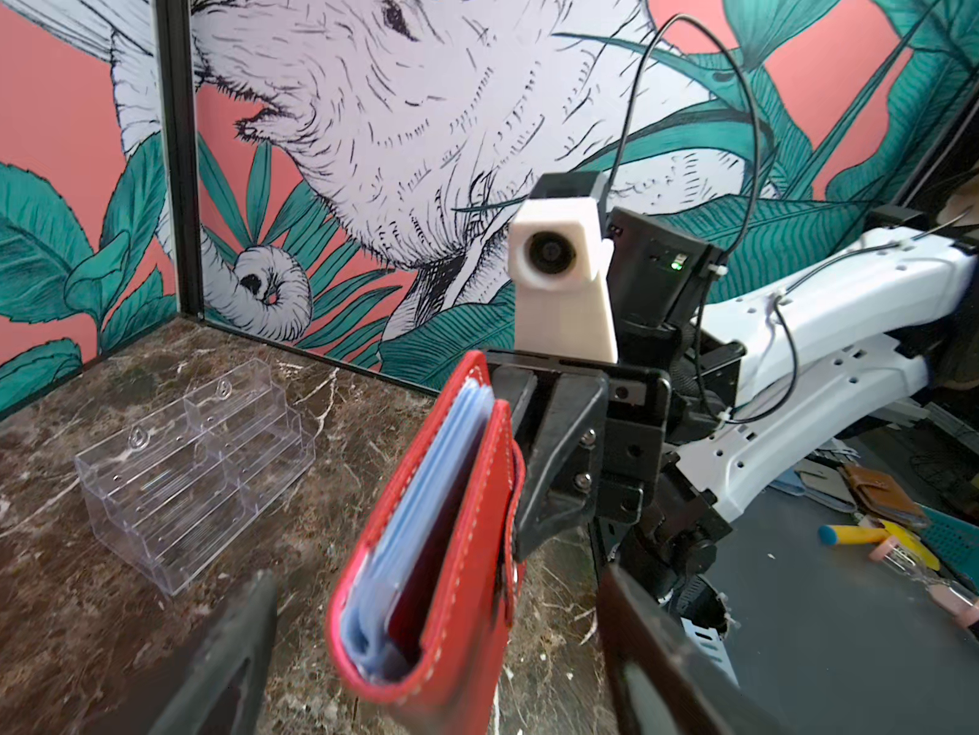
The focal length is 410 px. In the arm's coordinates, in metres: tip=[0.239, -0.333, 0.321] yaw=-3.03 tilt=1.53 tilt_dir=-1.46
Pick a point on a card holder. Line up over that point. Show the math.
Card holder: at (441, 700)
Spot straight below the gripper: (428, 593)
Gap right in the image ≈ 0.004 m
Gap up in the image ≈ -0.017 m
Image right, in the arm's axes = (cos(yaw), sin(yaw)) = (cos(-3.03), sin(-3.03)) = (-0.994, -0.111)
Image up, in the arm's axes = (-sin(yaw), cos(yaw)) = (0.111, -0.994)
Move = gap right × image right + gap up × image up = 0.004 × (-0.994, -0.111) + (-0.017) × (0.111, -0.994) = (-0.006, 0.016) m
New position = tip + move = (0.239, -0.333) + (-0.006, 0.016) = (0.233, -0.317) m
Length of the move = √((-0.006)² + 0.016²) = 0.017 m
Lined up already (within 0.02 m)? 0.017 < 0.02, so yes
